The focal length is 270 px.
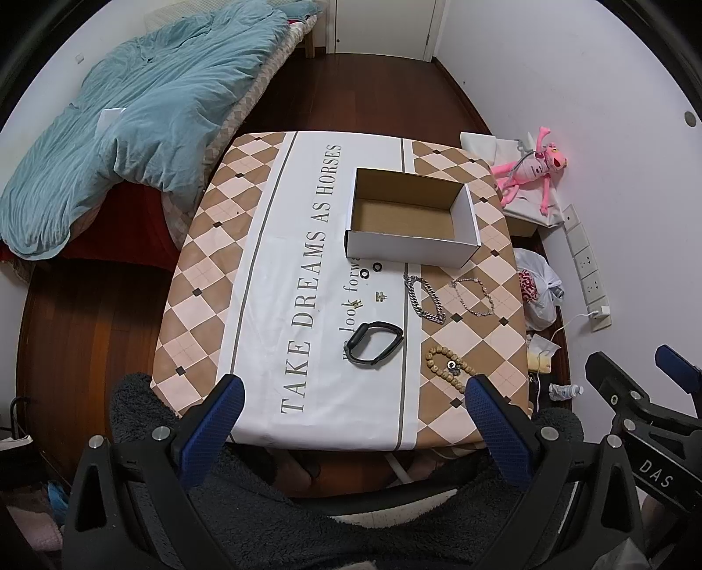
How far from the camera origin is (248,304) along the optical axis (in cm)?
35.7

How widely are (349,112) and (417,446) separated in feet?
5.002

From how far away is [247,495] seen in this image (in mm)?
248

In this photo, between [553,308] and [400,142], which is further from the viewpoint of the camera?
[553,308]

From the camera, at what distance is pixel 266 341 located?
341 millimetres

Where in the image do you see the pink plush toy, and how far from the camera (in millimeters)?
(534,168), 733 millimeters

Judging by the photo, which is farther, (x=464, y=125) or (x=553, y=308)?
(x=464, y=125)

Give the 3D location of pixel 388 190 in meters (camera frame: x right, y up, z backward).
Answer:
(0.058, 0.172, -0.406)

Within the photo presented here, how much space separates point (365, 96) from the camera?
4.290 feet

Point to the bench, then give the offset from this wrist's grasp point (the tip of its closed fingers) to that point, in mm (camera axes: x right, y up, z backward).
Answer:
[263, 307], offset (-123, 22, -227)

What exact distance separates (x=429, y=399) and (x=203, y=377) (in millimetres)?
306

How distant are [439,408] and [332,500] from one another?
213 mm

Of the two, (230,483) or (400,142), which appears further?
(400,142)

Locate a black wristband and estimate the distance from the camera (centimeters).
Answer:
(372, 343), 35.0 centimeters

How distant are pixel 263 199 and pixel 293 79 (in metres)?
1.670

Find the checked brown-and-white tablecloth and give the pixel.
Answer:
[210,272]

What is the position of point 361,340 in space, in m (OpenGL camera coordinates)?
(0.011, -0.054, -0.340)

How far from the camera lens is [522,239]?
926 millimetres

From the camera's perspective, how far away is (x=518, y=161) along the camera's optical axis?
0.774 meters

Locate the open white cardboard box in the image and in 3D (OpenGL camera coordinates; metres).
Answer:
(410, 214), at (0.095, 0.137, -0.423)

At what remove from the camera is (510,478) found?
0.206 ft

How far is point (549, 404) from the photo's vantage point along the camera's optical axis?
0.706 m
